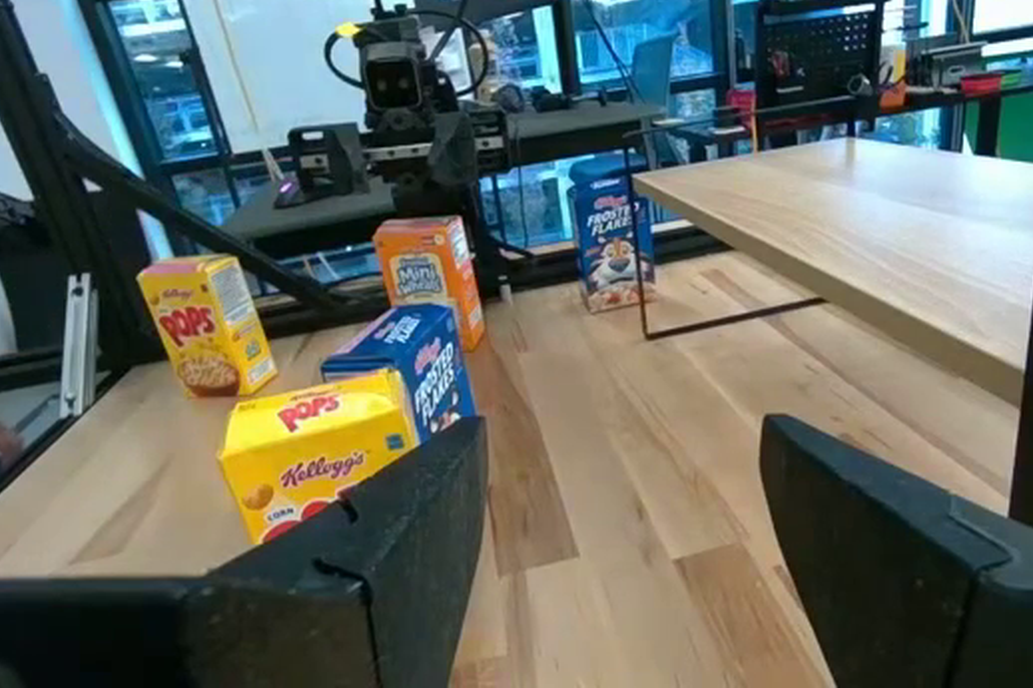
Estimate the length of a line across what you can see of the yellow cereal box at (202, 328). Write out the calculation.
Real span ≈ 8.3 cm
Edge pixels: (165, 343), (254, 308)
Span in pixels = √((254 - 165)² + (343 - 308)²) = 96 px
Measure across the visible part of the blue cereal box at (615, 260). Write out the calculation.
Real span ≈ 12.7 cm
Edge pixels: (608, 181), (619, 306)
Span in pixels = √((619 - 608)² + (306 - 181)²) = 125 px
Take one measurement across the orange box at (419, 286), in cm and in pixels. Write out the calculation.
Real span ≈ 8.1 cm
Edge pixels: (389, 295), (474, 272)
Span in pixels = √((474 - 389)² + (295 - 272)²) = 88 px
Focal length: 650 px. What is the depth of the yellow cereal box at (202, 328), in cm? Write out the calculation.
Depth = focal length × real span / span in pixels = 650 × 8.3 / 96 = 56.2 cm
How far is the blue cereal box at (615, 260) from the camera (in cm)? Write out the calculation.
Depth = focal length × real span / span in pixels = 650 × 12.7 / 125 = 66.0 cm
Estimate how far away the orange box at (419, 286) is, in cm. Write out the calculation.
Depth = focal length × real span / span in pixels = 650 × 8.1 / 88 = 59.8 cm
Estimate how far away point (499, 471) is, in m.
0.426
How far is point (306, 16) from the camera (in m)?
3.084
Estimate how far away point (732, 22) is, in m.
3.372
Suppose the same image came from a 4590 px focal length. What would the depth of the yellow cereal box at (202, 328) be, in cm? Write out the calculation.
Depth = focal length × real span / span in pixels = 4590 × 8.3 / 96 = 396.8 cm
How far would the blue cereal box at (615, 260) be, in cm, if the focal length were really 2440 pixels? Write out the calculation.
Depth = focal length × real span / span in pixels = 2440 × 12.7 / 125 = 247.9 cm
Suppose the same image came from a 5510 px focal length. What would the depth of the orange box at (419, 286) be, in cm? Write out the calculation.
Depth = focal length × real span / span in pixels = 5510 × 8.1 / 88 = 507.2 cm
